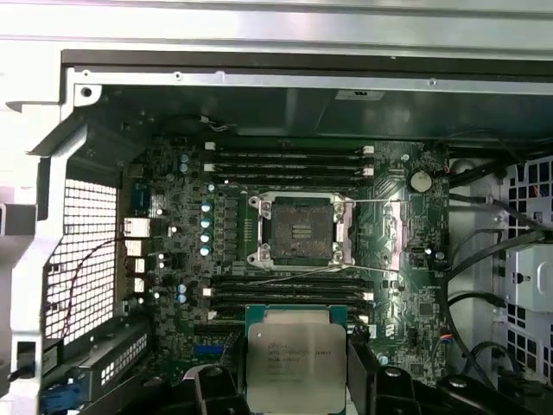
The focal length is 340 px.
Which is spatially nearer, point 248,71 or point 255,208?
point 248,71

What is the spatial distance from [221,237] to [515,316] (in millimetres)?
292

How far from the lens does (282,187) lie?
33.3cm

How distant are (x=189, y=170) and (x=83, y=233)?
0.386ft

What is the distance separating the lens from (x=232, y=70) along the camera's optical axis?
0.184 metres

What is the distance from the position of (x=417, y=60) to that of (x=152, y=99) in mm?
172

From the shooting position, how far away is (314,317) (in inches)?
5.95

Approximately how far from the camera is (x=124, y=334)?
28.7cm

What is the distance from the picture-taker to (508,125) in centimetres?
26.3

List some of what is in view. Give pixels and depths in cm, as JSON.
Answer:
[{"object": "socket", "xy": [300, 229], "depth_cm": 33.0}, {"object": "cpu", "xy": [296, 346], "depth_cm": 14.7}]

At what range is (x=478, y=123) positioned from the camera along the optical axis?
26.7cm

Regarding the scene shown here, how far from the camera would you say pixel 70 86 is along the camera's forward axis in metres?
0.185

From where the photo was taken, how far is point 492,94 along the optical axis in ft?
0.615

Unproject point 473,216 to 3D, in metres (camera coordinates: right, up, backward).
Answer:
(0.202, -0.004, -0.347)

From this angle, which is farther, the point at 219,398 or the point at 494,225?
the point at 494,225

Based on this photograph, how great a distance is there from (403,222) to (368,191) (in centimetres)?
4.6

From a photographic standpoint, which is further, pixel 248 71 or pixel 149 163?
pixel 149 163

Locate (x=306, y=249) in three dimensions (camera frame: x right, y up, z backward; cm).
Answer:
(3.0, -3.6, -32.9)
